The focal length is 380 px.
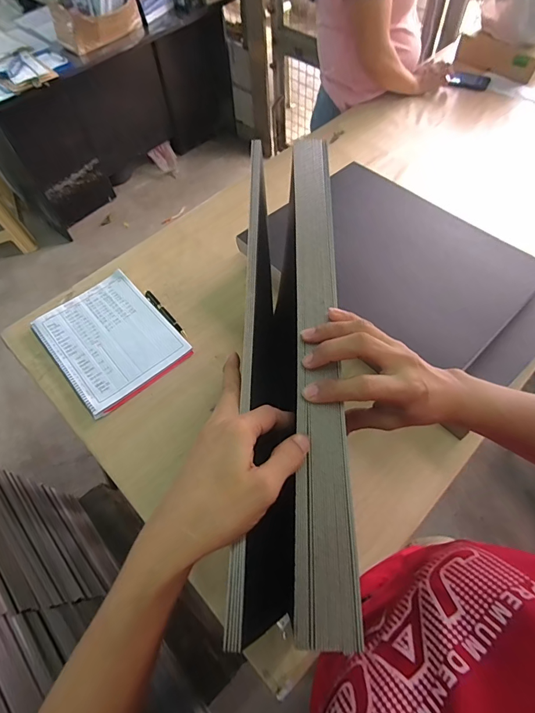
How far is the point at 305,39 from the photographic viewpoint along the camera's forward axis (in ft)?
7.486

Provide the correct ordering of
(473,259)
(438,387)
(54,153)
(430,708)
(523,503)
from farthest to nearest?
(54,153), (523,503), (473,259), (438,387), (430,708)

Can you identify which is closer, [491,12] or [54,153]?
[491,12]

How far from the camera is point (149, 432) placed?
70.3 centimetres

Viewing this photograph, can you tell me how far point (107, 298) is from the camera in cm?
86.8

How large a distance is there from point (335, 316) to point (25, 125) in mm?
2643

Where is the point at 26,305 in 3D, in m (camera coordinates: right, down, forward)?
(-1.399, -0.295, 2.230)

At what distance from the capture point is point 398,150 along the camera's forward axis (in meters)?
1.189

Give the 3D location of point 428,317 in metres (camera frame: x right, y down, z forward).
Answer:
(0.303, -0.073, 0.721)

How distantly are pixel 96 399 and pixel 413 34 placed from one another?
57.99 inches

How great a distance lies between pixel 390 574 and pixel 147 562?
1.272 ft

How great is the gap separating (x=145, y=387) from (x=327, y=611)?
60.3 centimetres

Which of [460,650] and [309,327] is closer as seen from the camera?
[460,650]

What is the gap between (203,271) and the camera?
0.908 metres

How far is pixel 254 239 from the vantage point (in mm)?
386

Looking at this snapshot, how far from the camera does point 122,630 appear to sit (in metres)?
0.210

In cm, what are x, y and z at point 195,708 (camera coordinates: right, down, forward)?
(-19.2, 94.1, 102.7)

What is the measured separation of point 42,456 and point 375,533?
1.714 m

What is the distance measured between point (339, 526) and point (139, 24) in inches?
109.75

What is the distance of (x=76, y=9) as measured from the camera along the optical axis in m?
1.848

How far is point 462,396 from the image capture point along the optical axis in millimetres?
328

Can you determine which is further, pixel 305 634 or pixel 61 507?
pixel 61 507

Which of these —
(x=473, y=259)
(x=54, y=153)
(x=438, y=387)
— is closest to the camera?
(x=438, y=387)
